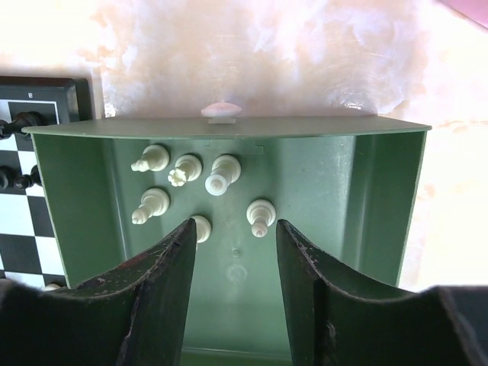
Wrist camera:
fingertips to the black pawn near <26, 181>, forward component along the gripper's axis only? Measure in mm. Still 39 millimeters.
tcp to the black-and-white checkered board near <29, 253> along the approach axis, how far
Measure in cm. 2.3 centimeters more.
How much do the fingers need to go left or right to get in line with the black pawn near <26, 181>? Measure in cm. Best guess: 13.0 centimeters to the left.
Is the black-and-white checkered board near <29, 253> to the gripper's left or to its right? Should be left.
